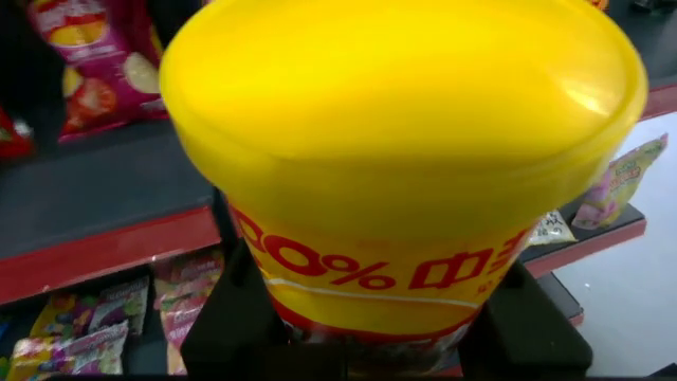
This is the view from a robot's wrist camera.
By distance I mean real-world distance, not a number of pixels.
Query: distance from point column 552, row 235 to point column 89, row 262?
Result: 840mm
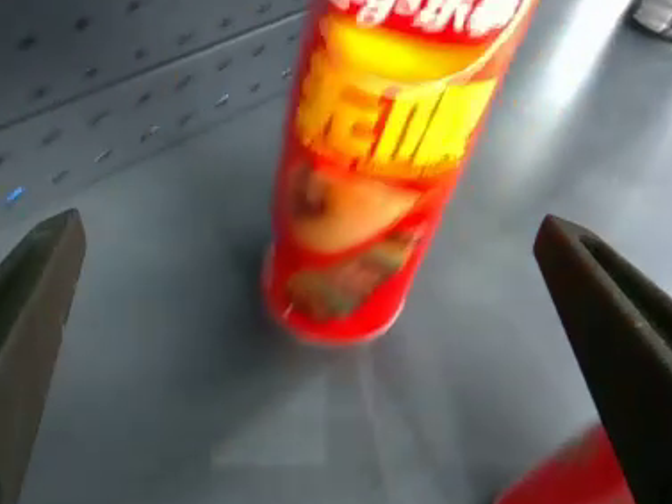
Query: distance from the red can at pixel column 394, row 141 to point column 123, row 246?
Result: 157mm
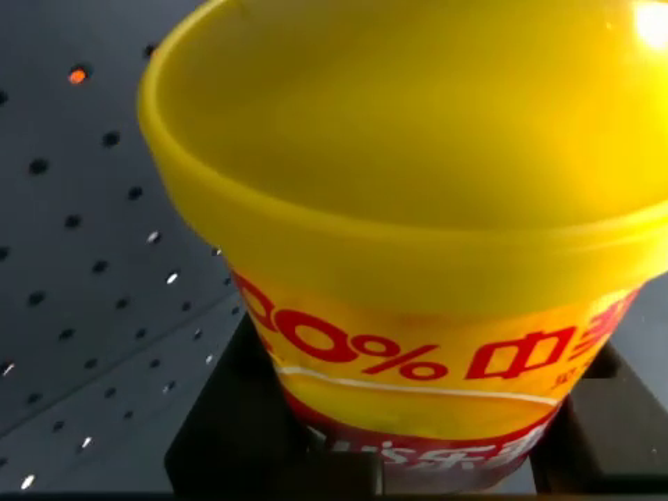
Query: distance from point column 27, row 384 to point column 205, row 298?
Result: 89mm
